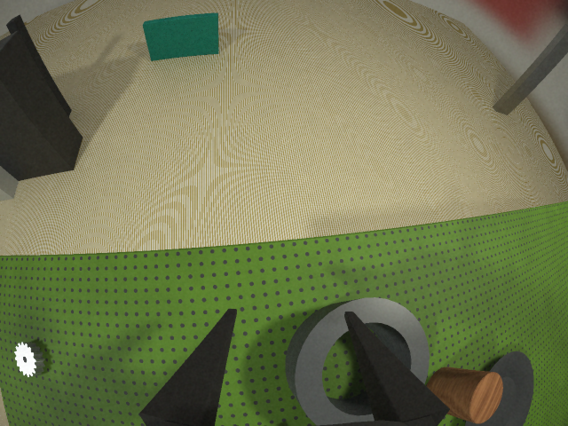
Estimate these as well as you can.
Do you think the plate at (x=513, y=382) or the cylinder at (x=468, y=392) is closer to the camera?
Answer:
Should be the cylinder.
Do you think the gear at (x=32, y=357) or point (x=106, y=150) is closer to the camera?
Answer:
Should be the gear at (x=32, y=357).
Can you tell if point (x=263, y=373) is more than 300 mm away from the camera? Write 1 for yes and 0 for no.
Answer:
0
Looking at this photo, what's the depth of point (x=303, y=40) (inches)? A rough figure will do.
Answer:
Looks like 73 in.
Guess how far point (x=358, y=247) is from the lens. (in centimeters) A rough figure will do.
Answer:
The camera is 25 cm from point (x=358, y=247).
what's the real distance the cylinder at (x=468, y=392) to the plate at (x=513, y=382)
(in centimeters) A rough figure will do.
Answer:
Best guess: 18 cm.
